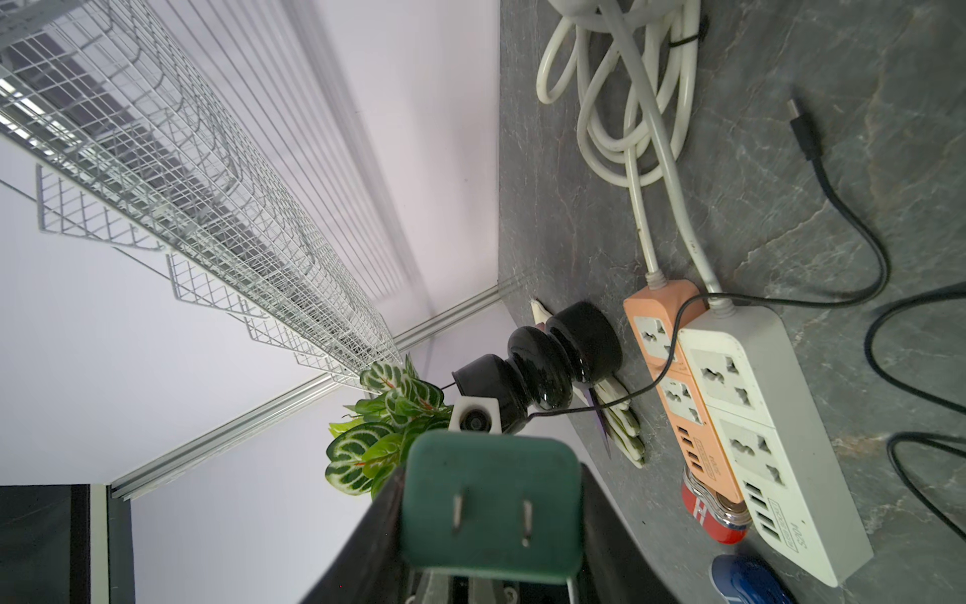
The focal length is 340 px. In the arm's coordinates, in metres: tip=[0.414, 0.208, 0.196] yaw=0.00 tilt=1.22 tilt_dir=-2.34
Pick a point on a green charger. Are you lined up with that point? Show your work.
Green charger: at (492, 470)
Spot straight below the gripper: (926, 212)
Offset right in the image ≈ -0.005 m
Offset up in the image ≈ 0.023 m (measured parallel to the ground, though from here the point appears below the landing spot)
Image right, in the arm's axes = (cos(yaw), sin(yaw)) = (cos(0.00), sin(0.00)) = (1.000, 0.000)
Image up, in the arm's axes = (-sin(yaw), cos(yaw)) = (0.000, 1.000)
Move = offset right × image right + offset up × image up = -0.005 × (1.000, 0.000) + 0.023 × (0.000, 1.000) = (-0.005, 0.023) m
New position = tip + move = (0.414, 0.208) + (-0.005, 0.023) = (0.409, 0.231) m
Length of the move = √((-0.005)² + 0.023²) = 0.024 m
Lined up (within 0.02 m)? 0.024 ≥ 0.02, so no
